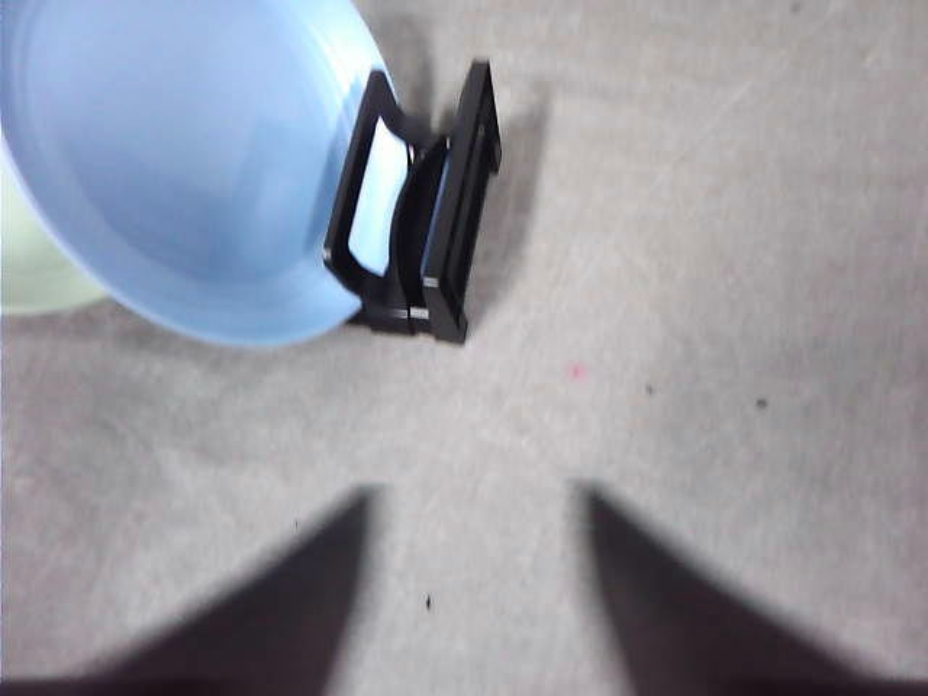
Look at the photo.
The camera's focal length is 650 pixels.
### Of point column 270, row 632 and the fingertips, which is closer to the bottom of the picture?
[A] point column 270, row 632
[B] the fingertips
[A] point column 270, row 632

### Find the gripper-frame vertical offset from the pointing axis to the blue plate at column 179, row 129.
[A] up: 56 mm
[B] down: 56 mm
[A] up: 56 mm

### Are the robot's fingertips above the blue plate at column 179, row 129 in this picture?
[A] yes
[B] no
[B] no

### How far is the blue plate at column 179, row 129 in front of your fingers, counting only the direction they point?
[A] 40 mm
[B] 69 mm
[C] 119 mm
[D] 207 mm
[D] 207 mm

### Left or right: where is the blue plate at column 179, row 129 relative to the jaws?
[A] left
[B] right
[A] left

